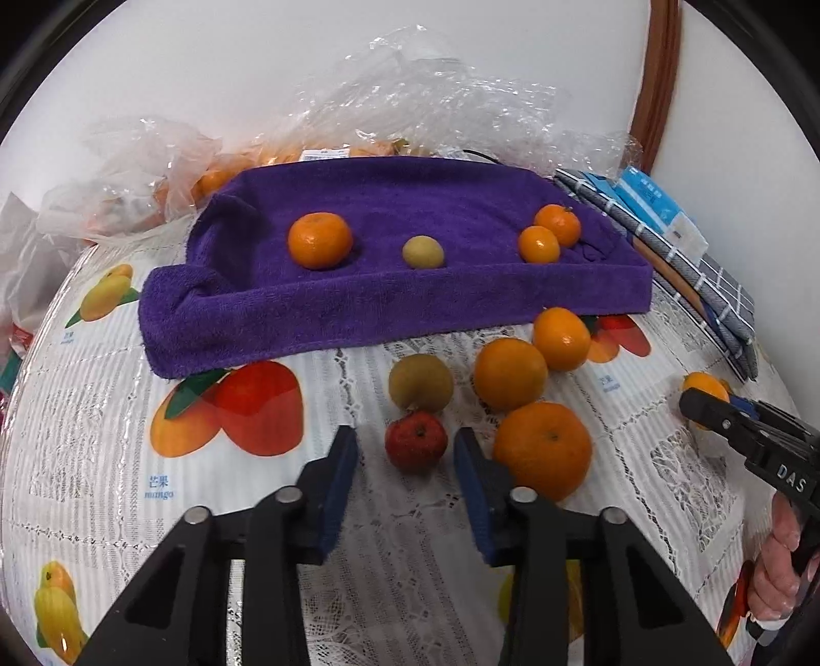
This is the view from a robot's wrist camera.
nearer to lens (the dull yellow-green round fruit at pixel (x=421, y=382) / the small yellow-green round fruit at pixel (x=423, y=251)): The dull yellow-green round fruit
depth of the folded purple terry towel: 0.14 metres
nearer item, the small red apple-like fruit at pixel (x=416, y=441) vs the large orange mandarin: The small red apple-like fruit
